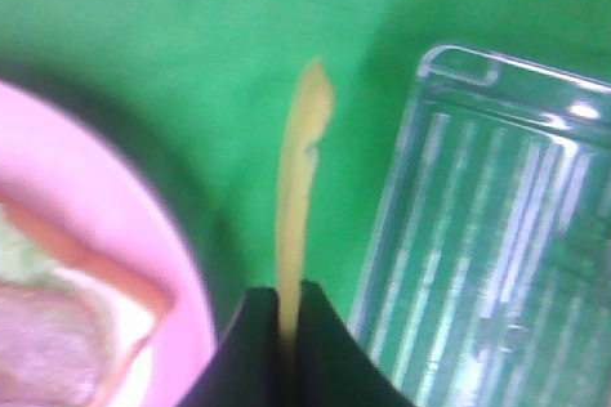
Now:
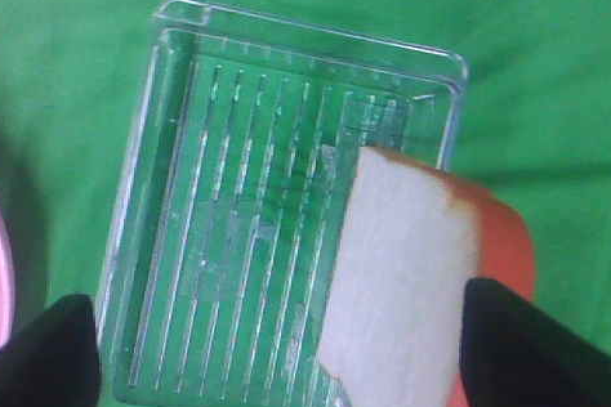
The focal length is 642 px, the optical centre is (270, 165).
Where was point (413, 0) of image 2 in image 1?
out of view
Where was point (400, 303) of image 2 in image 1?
out of view
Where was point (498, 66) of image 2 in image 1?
out of view
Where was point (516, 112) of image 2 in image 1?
out of view
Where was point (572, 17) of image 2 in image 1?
out of view
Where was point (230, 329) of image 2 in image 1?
out of view
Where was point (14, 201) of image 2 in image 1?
[210, 260]
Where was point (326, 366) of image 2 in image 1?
out of view
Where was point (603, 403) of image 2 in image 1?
on the gripper
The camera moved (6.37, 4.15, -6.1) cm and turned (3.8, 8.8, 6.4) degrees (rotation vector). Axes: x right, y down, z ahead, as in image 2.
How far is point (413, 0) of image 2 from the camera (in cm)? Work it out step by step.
In image 1: out of view, so can't triangulate
Depth ≈ 31.5 cm
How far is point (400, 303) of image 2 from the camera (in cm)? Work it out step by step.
In image 1: out of view, so can't triangulate
Depth ≈ 23.0 cm
